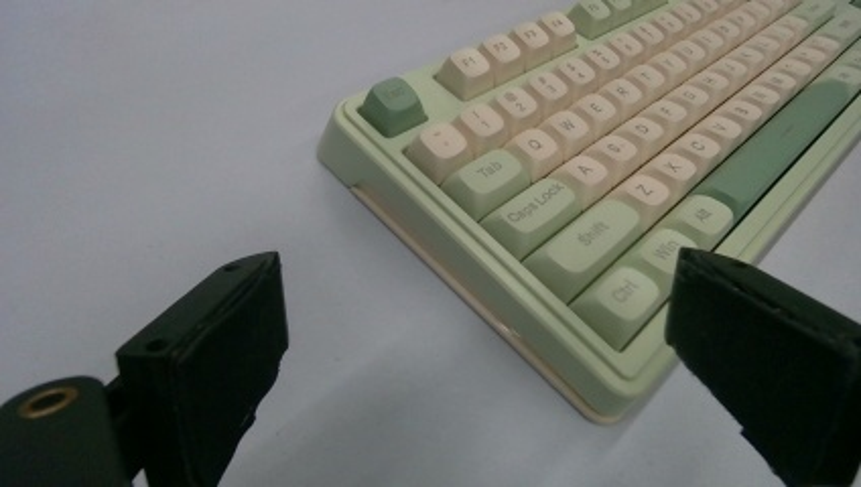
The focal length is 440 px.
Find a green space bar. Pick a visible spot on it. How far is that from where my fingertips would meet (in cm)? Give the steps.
Where the fingertips would meet: pixel (468, 273), depth: about 11.4 cm
Green space bar: pixel (742, 177), depth: about 15.8 cm
Forward = object depth - fingertip depth = 15.8 - 11.4 = 4.4 cm
Right of the fingertips: about 10.3 cm
Down from the fingertips: about -3.1 cm
Straight-line distance = sqrt(forward^2 + right^2 + down^2) = sqrt(4.4^2 + 10.3^2 + (-3.1)^2) = 11.6 cm
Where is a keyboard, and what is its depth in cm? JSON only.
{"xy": [632, 132], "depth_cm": 16.6}
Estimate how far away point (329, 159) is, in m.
0.18
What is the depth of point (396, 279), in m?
0.16
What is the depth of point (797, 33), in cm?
22.9
